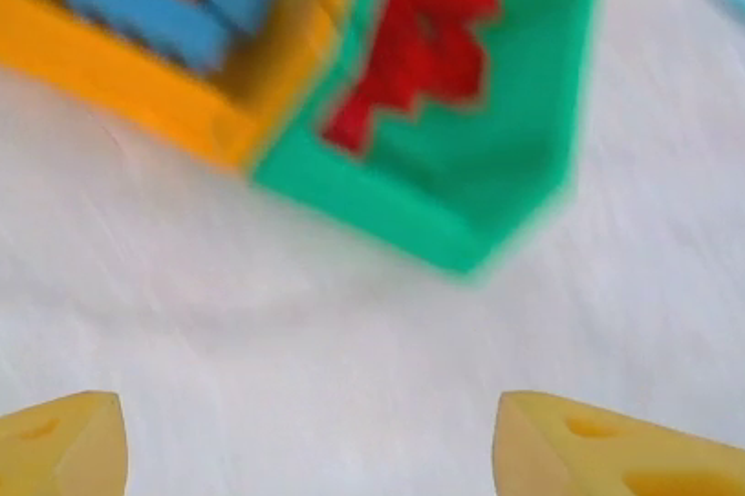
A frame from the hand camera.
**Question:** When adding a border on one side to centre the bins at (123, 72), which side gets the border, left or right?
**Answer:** left

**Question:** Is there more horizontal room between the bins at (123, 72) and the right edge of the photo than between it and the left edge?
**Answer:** yes

